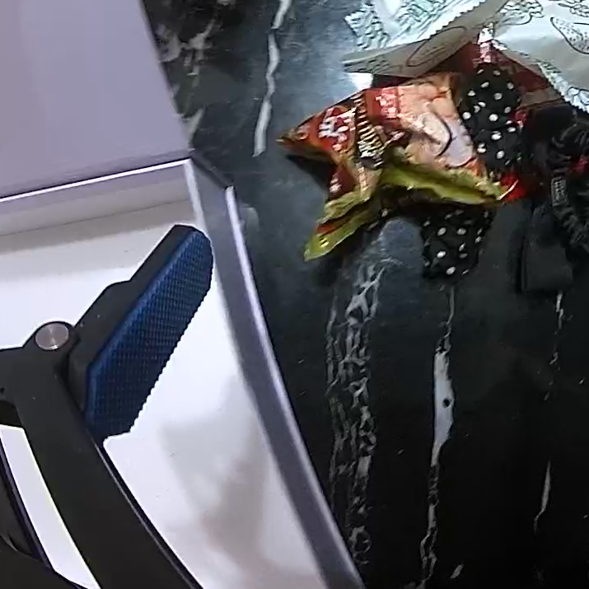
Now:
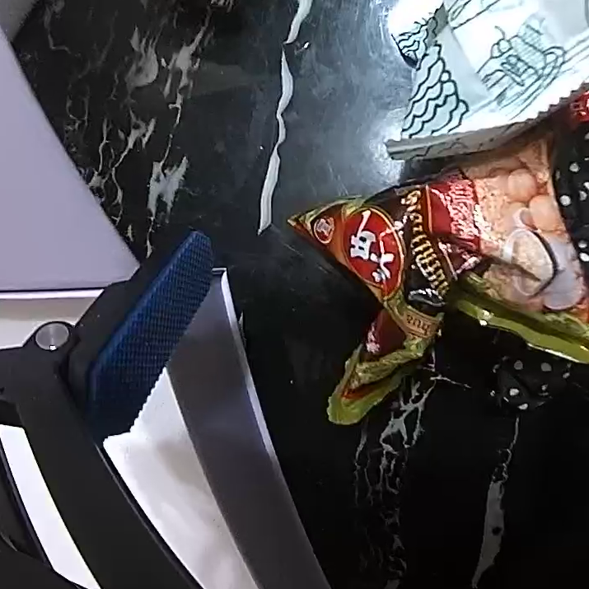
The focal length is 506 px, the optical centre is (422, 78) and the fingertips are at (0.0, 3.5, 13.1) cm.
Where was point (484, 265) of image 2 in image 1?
[405, 138]
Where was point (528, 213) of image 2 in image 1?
[432, 105]
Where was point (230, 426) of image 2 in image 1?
[232, 311]
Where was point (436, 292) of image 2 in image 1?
[375, 155]
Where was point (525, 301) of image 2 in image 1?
[433, 161]
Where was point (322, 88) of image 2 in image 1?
[299, 57]
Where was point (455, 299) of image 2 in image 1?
[389, 171]
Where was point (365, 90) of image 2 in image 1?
[329, 56]
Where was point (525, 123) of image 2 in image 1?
[426, 48]
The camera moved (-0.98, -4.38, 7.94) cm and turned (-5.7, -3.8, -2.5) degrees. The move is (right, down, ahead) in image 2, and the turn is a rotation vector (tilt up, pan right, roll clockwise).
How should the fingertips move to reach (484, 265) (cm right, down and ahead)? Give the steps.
Match in image 1: (405, 138)
Lens distortion: small
Corrected for the turn = (405, 138) rotated by (5.7, 3.8, 2.5) degrees = (437, 87)
Shift in y = 87 - 265 = -178 px
Pixels from centre = 87 - 78 = 9 px
Depth = (focal length * move down - pixels from centre * move ahead) / shift = (506 * (-4.38) - 9 * 7.94) / (-178) = (-2216.28 - 71.46) / (-178) = -2287.74 / (-178) = 12.9 cm
Right of the camera ≈ 1.7 cm
Down from the camera ≈ 5.1 cm
Offset = (right, down, depth) - fingertips = (1.7, 5.1, 12.9) - (0.0, 3.5, 13.1) = (1.7, 1.6, -0.2) cm
Would the fingertips close on that exact spot? maybe
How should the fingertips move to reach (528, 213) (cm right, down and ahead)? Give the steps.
Match in image 1: (432, 105)
Lens distortion: small
Corrected for the turn = (432, 105) rotated by (5.7, 3.8, 2.5) degrees = (466, 56)
Shift in y = 56 - 213 = -157 px
Pixels from centre = 56 - 78 = -22 px
Depth = (focal length * move down - pixels from centre * move ahead) / shift = (506 * (-4.38) - (-22) * 7.94) / (-157) = (-2216.28 - (-174.68)) / (-157) = -2041.6 / (-157) = 13.0 cm
Right of the camera ≈ 2.8 cm
Down from the camera ≈ 3.6 cm
Offset = (right, down, depth) - fingertips = (2.8, 3.6, 13.0) - (0.0, 3.5, 13.1) = (2.8, 0.1, -0.1) cm
Would the fingertips close on that exact spot? maybe
